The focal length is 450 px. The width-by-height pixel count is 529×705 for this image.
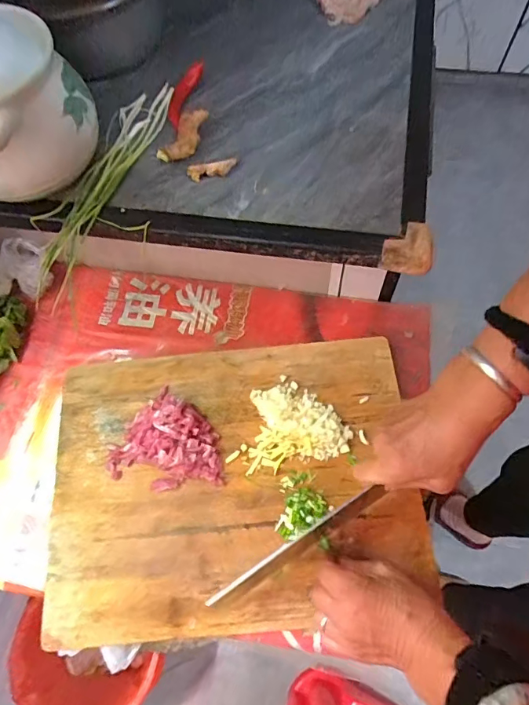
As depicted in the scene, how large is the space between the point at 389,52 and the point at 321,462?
0.517 m

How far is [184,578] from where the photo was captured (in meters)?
0.458

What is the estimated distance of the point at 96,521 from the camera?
482 mm

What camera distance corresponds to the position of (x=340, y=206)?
0.489 meters

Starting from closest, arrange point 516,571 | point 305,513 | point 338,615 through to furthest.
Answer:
1. point 338,615
2. point 305,513
3. point 516,571

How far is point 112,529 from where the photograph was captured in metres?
0.479

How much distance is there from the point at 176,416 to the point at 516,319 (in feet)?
1.099

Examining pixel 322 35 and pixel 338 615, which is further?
pixel 322 35

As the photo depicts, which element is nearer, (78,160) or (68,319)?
(78,160)

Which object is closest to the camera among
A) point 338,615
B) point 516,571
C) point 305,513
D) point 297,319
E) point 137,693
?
point 338,615

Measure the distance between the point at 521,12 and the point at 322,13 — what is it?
129.4 cm

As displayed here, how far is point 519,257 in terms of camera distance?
1.909 metres

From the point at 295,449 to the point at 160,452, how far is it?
146 mm

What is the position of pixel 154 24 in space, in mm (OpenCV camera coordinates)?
(-138, -410, 564)

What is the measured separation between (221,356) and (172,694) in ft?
2.710

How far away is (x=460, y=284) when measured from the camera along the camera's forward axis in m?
1.908

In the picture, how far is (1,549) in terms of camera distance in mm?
489

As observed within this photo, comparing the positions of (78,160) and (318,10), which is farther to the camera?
(318,10)

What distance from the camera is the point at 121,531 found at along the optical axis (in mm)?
478

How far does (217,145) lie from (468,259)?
161.6cm

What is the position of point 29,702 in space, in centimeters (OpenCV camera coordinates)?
(-39.1, 58.2, 75.1)

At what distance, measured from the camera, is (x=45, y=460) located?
20.65 inches

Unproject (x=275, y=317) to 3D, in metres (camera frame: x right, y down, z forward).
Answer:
(0.014, -0.046, 0.596)
